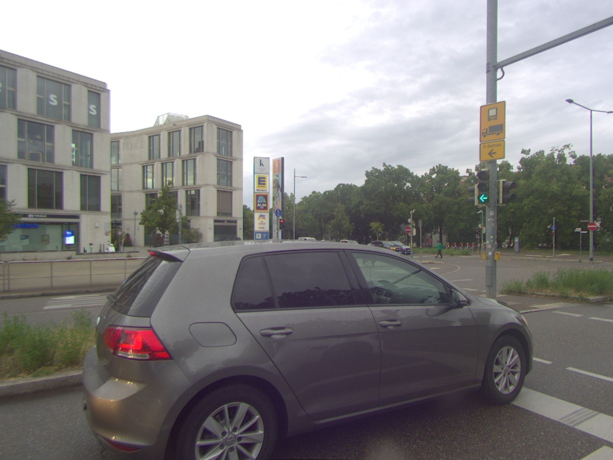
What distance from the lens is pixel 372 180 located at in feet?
200

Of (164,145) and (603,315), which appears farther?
(164,145)

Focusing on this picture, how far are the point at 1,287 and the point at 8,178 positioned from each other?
2603cm

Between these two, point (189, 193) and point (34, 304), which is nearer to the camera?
point (34, 304)

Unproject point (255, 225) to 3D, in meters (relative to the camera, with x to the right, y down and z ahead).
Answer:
(-5.28, -0.49, 39.30)

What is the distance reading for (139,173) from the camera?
181ft

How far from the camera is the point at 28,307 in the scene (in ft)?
29.1

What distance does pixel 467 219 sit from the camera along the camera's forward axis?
56379mm

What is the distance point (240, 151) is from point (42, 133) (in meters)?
24.0

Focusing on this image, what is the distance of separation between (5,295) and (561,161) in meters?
55.5

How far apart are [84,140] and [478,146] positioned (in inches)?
1628

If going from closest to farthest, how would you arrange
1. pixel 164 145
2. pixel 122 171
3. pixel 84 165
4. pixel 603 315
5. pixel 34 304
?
pixel 603 315 < pixel 34 304 < pixel 84 165 < pixel 164 145 < pixel 122 171

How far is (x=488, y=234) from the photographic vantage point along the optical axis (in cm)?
5383

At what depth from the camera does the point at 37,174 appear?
1322 inches

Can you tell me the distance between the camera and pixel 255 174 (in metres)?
39.2

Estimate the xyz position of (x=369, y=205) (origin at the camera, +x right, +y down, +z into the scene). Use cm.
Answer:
(1006, -372, 6035)

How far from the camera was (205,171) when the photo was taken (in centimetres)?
4816

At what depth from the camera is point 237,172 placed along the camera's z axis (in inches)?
2068

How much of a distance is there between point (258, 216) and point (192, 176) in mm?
15453

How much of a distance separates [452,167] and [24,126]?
2188 inches

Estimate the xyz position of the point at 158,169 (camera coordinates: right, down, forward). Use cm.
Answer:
(-2067, -817, 5287)

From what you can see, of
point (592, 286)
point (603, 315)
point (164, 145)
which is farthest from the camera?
point (164, 145)

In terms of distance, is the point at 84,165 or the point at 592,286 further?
the point at 84,165
